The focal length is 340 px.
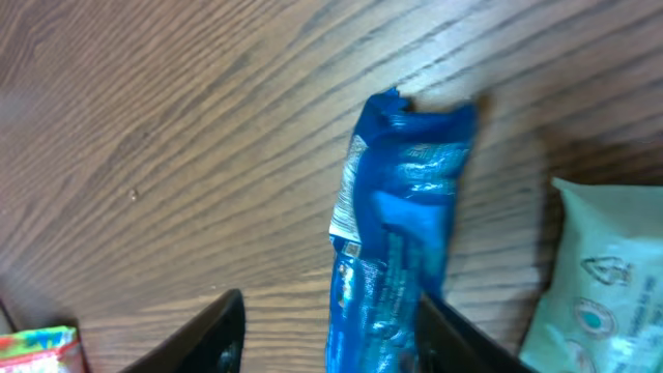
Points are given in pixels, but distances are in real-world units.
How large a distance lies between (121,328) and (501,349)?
33.0 centimetres

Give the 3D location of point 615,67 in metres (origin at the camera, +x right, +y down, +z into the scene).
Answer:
(0.096, -0.039, 0.111)

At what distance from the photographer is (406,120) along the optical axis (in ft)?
0.421

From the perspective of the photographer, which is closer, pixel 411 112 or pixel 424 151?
pixel 424 151

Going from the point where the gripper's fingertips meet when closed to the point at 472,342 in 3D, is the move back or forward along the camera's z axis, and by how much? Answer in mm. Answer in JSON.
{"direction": "back", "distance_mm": 31}

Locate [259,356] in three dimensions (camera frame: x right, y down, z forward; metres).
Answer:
(-0.047, 0.118, 0.229)

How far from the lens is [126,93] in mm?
205

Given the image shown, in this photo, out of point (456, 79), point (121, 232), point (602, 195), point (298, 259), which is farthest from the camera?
point (121, 232)

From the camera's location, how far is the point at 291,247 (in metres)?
0.189

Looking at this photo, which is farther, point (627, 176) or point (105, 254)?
point (105, 254)

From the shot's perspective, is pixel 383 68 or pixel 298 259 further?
pixel 298 259

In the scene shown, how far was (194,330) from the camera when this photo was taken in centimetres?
6.9

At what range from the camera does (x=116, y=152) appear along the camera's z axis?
0.226 m

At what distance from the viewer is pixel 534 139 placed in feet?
0.415

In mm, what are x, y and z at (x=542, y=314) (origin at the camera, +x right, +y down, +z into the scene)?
(87, 53, 136)

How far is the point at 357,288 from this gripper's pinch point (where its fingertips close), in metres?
0.023

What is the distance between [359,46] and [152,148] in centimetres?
14.6

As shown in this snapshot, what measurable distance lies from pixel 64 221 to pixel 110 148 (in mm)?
104

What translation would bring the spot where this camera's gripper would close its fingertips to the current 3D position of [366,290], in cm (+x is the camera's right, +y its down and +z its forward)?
(1.3, 0.1, 1.9)

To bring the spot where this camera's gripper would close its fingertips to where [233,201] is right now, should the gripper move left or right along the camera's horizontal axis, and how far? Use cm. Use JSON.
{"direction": "left", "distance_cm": 5.5}

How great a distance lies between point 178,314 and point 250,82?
187mm

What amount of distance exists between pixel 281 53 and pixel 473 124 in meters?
0.092

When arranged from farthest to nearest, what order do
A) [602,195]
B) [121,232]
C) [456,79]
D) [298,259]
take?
[121,232]
[298,259]
[456,79]
[602,195]

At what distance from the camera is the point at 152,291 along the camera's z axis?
25.7 centimetres

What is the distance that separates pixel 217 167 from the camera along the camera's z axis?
194 mm

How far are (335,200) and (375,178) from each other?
0.056 meters

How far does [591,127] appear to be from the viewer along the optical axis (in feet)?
0.389
